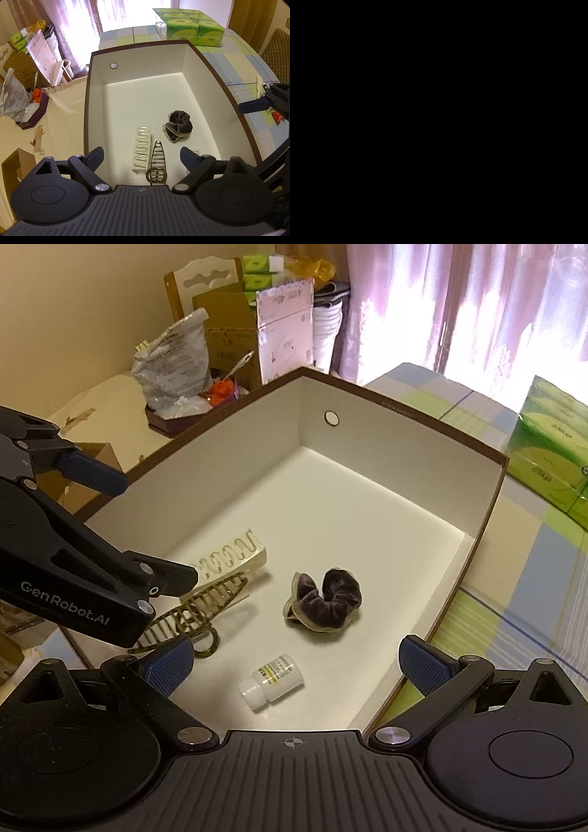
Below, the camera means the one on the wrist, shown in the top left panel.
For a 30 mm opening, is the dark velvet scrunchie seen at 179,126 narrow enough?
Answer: nope
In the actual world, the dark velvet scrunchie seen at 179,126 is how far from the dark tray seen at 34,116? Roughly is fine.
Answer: about 822 mm
